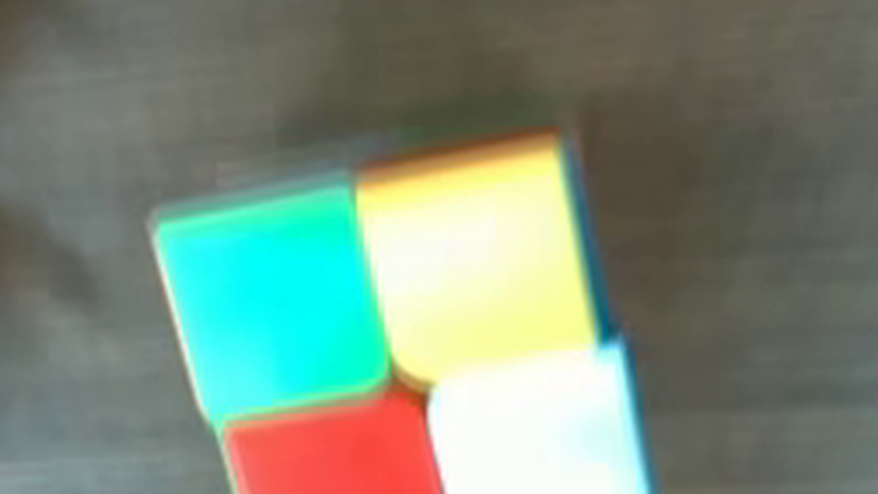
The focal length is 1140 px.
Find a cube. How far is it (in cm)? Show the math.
Location: (533, 418)
Endpoints: (443, 477), (639, 438)
Apparent size = sqrt((639 - 443)**2 + (477 - 438)**2) = 200 px
True size ~ 2.4 cm
Depth = focal length * true size / apparent size = 1140 * 2.4 / 200 = 13.7 cm
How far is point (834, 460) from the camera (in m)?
0.188
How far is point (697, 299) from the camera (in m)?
0.184
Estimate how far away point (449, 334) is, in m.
0.132
